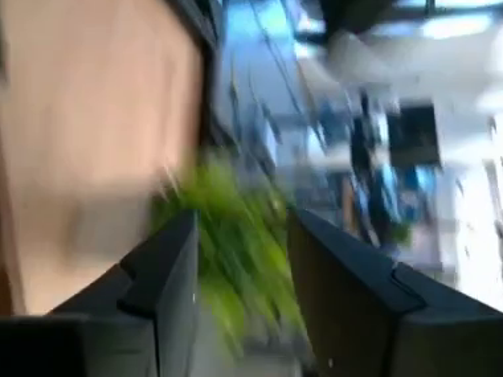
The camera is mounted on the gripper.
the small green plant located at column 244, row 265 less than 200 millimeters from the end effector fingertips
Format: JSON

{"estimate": true}

